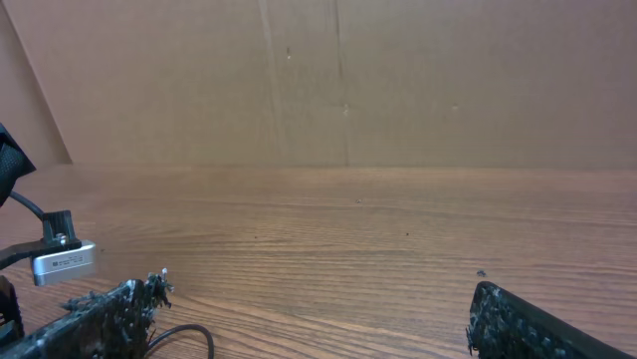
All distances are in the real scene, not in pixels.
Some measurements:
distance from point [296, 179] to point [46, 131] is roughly 79.8 centimeters
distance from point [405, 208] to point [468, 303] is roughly 18.6 centimeters
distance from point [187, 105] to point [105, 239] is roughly 33.8 centimeters
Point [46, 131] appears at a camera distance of 91.5 centimeters.
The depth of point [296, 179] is 63.0 centimeters.
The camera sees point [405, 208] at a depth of 48.0 centimeters.
